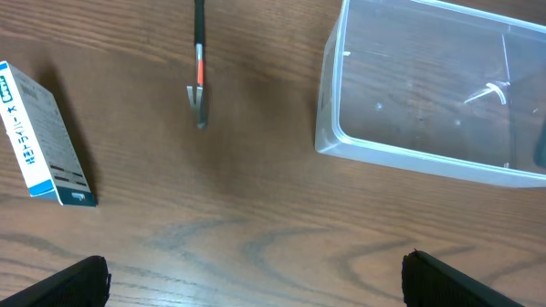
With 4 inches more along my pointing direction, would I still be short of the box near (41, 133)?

yes

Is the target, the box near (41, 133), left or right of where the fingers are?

left

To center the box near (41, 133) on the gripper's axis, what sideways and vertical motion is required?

left: 8.1 inches, then down: 1.1 inches

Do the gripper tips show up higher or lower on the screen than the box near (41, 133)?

lower

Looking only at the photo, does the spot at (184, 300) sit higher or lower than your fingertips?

lower

